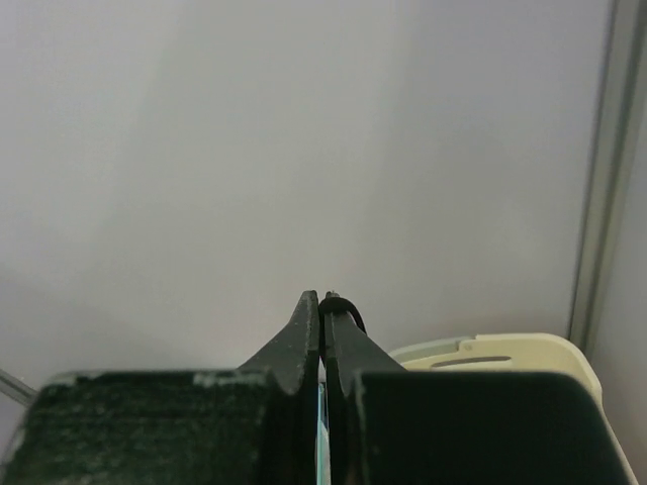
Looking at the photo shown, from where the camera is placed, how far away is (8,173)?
1.668 feet

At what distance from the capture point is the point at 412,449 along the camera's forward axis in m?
0.030

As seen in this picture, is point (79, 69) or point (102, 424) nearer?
point (102, 424)

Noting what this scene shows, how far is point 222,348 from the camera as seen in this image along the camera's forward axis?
74.6 centimetres

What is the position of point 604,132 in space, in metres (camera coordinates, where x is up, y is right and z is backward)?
(0.111, 0.269, -0.381)

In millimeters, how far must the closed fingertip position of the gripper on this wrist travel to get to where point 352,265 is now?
405

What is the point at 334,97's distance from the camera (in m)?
0.394

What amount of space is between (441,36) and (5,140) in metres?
0.511

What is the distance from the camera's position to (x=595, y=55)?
1.120ft

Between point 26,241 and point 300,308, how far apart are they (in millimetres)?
658

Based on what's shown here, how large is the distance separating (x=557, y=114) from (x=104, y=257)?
623 mm

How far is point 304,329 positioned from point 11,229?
2.208 ft

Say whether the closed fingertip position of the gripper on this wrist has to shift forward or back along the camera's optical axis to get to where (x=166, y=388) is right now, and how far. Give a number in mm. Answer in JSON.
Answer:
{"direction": "back", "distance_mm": 116}

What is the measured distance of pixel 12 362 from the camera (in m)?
0.898

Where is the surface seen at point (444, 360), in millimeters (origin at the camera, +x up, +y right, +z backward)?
(-161, 166, -560)

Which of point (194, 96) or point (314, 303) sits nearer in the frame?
point (314, 303)

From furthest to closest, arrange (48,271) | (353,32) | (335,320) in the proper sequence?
(48,271) > (353,32) > (335,320)

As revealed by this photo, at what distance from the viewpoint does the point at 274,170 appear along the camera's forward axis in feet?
1.509

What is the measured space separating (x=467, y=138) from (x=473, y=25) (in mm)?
107

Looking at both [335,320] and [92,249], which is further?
[92,249]

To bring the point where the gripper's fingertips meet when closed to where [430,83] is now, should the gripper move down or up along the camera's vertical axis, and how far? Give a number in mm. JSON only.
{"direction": "up", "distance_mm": 174}

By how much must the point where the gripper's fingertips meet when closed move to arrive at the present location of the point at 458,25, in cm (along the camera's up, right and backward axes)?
(21.1, 11.5, -19.0)

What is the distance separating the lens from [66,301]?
0.699 metres

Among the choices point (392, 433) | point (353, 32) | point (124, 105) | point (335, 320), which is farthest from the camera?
point (124, 105)

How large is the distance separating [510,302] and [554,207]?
17.3 cm

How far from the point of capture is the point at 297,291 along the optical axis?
60.6 centimetres

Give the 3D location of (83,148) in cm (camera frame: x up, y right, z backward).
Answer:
(11.8, -29.2, -46.9)
